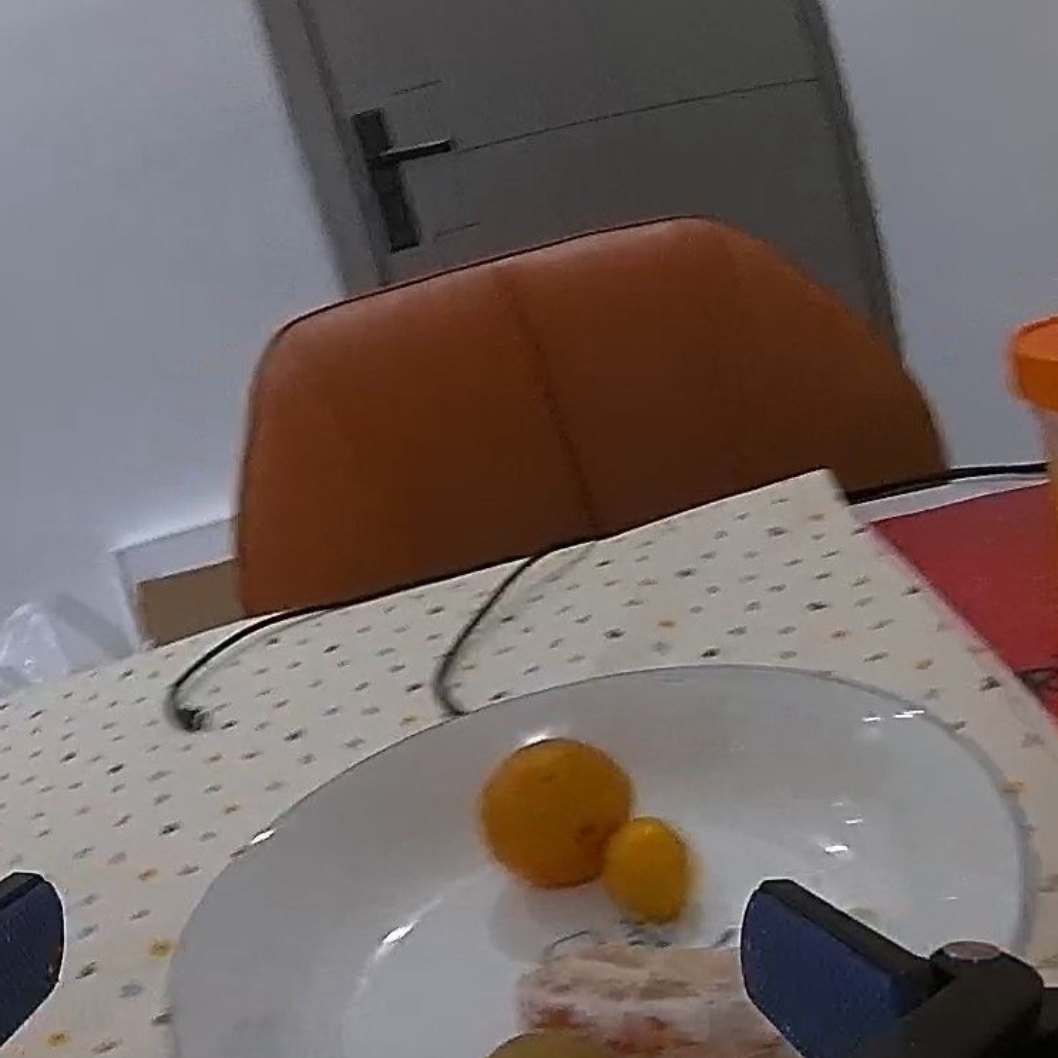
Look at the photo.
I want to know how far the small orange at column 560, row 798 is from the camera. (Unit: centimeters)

Approximately 28.1 cm

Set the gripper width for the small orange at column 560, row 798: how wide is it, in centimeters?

Approximately 3.7 cm

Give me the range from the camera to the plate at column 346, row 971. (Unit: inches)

Approximately 11.0 in

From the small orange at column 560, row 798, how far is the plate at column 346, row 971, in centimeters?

Approximately 7.5 cm

